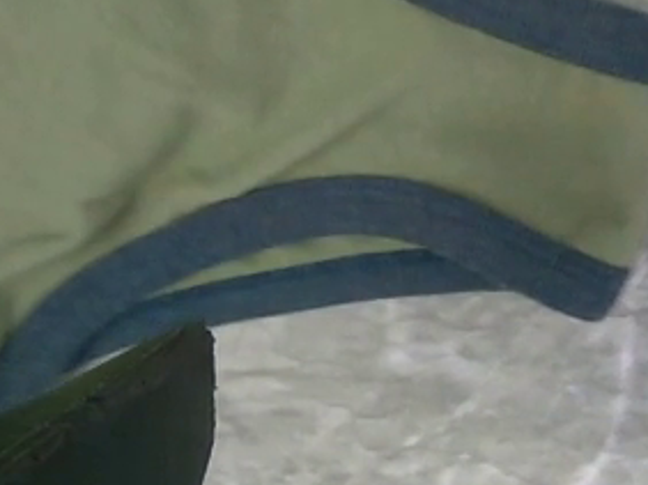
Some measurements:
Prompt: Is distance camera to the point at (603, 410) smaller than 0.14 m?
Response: nope

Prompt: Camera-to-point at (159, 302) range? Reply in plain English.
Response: Looks like 0.260 m.

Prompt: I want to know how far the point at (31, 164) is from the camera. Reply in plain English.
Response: Approximately 0.250 m.

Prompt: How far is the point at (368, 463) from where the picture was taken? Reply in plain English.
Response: It's roughly 0.276 m from the lens.

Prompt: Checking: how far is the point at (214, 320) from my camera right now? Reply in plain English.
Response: Depth: 0.261 m.

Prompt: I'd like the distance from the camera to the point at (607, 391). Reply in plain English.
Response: 0.256 m from the camera.

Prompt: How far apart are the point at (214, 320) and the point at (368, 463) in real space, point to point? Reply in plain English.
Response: roughly 0.064 m

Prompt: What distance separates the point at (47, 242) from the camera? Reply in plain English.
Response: About 0.257 m.

